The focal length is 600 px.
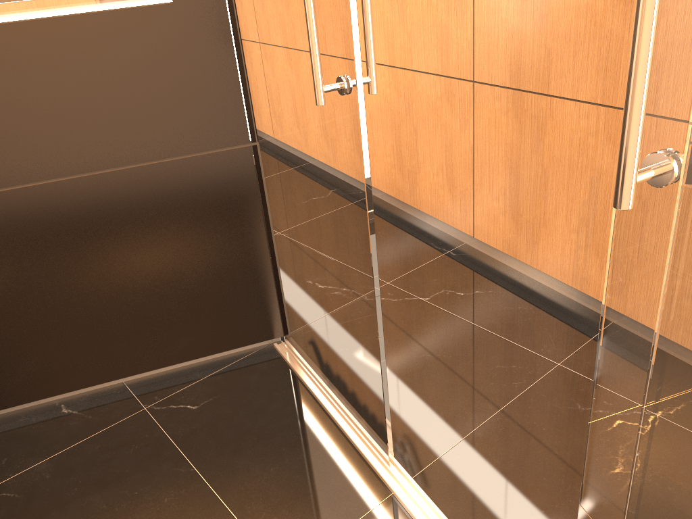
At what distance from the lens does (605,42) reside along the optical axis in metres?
2.18

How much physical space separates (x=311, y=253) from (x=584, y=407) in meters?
1.13

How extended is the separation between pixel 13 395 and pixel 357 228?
5.46ft

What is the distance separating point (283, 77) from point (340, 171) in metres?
0.38

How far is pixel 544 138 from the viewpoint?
8.49 ft

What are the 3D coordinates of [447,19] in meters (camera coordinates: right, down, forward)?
(0.49, -1.17, 2.92)

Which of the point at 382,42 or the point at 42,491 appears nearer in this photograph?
the point at 42,491

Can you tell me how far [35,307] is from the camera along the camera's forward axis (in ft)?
7.44

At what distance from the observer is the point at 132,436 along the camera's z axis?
226 centimetres

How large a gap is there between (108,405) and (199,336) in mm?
449

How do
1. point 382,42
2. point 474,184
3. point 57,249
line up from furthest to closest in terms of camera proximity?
point 382,42
point 474,184
point 57,249

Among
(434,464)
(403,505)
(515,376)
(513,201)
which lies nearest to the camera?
(403,505)

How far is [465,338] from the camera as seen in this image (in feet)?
8.57

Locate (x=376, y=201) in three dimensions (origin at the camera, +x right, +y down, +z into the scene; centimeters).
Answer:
(21, -40, 414)

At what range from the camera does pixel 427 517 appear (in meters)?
1.81

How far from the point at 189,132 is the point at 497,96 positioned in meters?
1.43

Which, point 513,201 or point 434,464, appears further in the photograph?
point 513,201

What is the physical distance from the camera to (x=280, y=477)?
2.01m

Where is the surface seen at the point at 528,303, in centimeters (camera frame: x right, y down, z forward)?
(86, 21, 281)

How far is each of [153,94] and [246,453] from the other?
131 cm

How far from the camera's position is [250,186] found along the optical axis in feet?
7.67

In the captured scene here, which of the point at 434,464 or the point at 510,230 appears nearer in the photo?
the point at 434,464

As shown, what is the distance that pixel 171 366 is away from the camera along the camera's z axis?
2.62 metres
